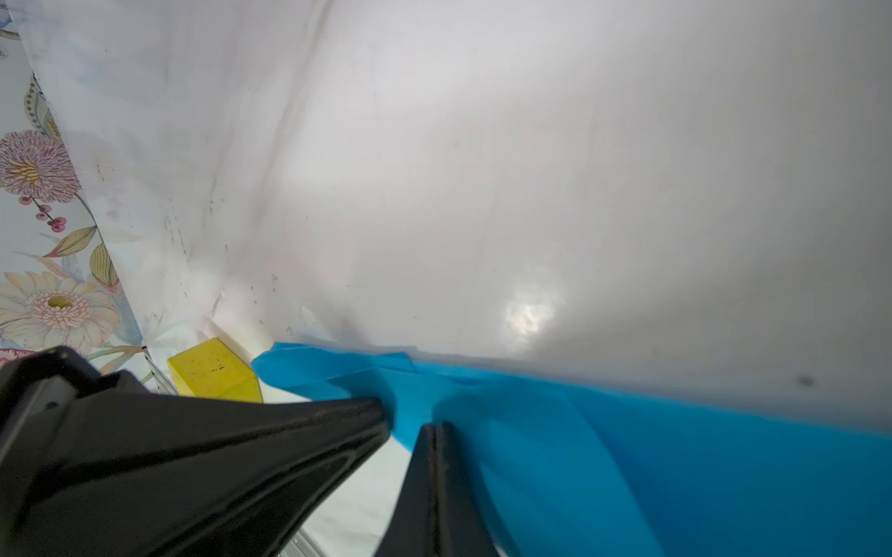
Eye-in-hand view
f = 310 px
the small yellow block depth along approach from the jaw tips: 0.083 m
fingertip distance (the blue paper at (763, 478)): 0.072 m
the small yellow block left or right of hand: left
